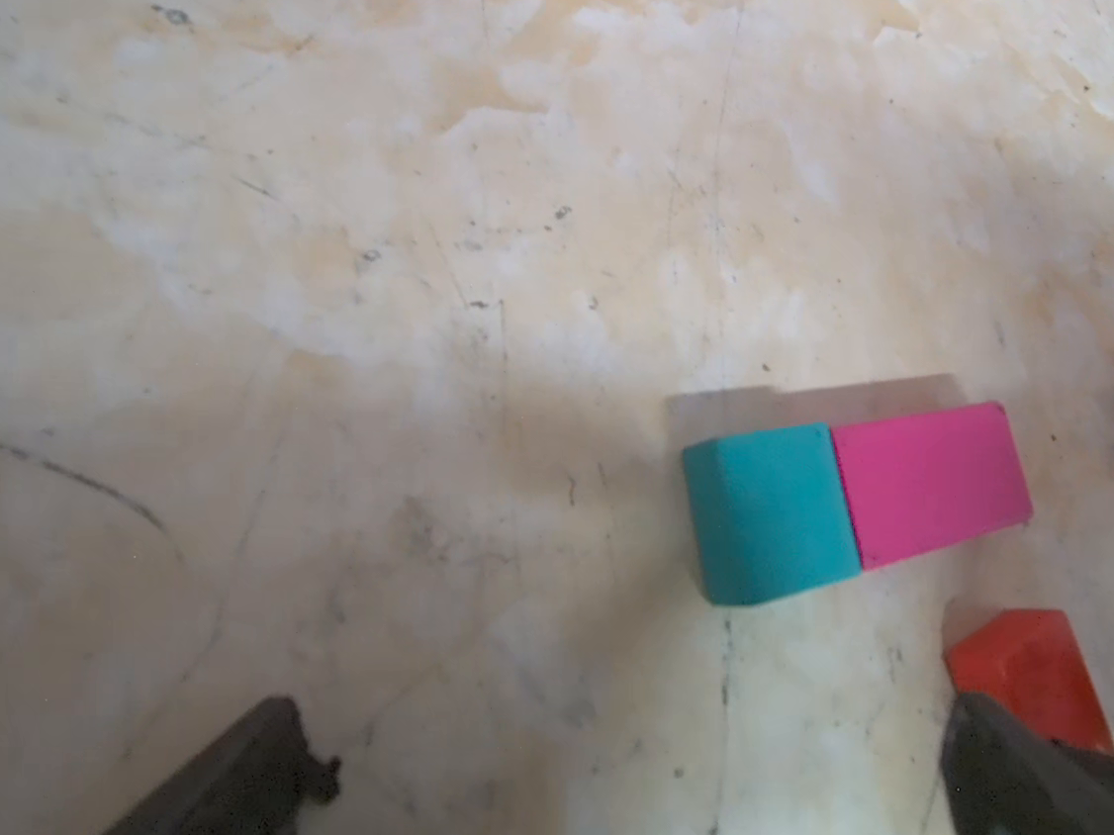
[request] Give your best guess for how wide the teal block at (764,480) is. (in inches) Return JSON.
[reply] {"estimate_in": 1.2}
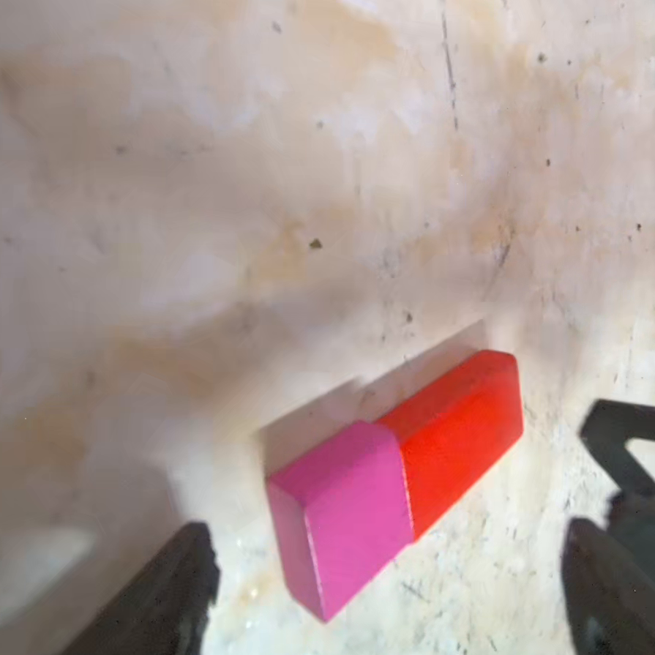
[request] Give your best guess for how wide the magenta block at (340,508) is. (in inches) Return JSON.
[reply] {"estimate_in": 1.3}
